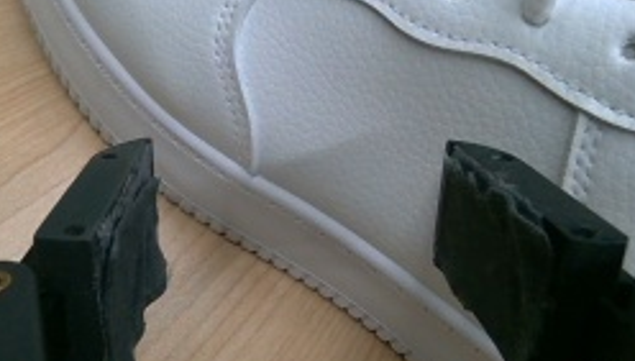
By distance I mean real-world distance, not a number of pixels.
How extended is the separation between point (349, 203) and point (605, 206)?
4.7 centimetres

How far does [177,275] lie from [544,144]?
9.5cm

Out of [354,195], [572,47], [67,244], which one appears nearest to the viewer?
[67,244]

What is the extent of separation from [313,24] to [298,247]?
5.7cm

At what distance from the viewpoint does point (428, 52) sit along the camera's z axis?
0.340ft

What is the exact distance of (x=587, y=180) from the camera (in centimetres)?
10.2

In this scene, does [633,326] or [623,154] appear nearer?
[633,326]

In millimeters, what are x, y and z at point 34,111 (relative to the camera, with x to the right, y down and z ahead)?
(-83, -20, 154)

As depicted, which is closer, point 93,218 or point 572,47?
point 93,218

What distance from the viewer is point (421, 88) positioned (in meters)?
0.107

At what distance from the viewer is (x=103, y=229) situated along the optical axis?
0.228 ft

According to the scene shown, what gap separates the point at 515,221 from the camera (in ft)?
0.269

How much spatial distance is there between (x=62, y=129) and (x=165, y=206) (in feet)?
0.125

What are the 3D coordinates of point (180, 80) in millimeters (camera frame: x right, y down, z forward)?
(-32, -23, 125)

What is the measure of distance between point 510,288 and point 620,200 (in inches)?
1.22

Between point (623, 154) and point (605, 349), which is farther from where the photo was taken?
point (623, 154)

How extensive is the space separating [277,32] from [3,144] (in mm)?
87

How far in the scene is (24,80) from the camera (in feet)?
0.515

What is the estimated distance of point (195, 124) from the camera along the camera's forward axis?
0.129 meters

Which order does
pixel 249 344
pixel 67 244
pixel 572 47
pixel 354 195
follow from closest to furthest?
pixel 67 244 → pixel 572 47 → pixel 354 195 → pixel 249 344

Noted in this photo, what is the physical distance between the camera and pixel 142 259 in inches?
3.31

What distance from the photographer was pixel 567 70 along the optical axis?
0.099 m

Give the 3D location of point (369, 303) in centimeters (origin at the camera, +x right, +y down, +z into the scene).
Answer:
(1.3, 3.1, 14.5)
